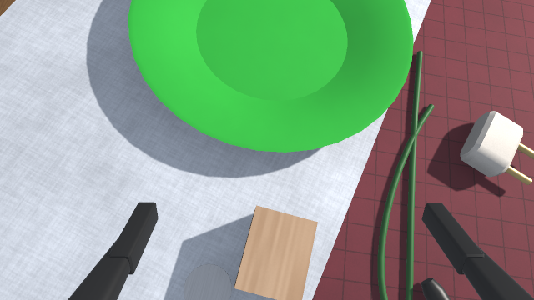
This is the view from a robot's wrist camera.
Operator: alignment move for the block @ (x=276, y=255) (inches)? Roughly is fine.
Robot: Left by 0 in, down by 2 in.
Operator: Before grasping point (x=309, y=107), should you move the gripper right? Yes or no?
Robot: Yes.
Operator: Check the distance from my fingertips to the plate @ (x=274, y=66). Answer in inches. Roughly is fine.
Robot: 5 in.
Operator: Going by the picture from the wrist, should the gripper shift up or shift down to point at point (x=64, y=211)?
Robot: Down.
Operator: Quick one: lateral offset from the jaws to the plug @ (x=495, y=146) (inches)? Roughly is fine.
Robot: Right by 5 in.
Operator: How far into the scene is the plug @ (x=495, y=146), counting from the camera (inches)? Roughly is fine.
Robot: 8 in.
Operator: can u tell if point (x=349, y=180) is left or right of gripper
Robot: Right.
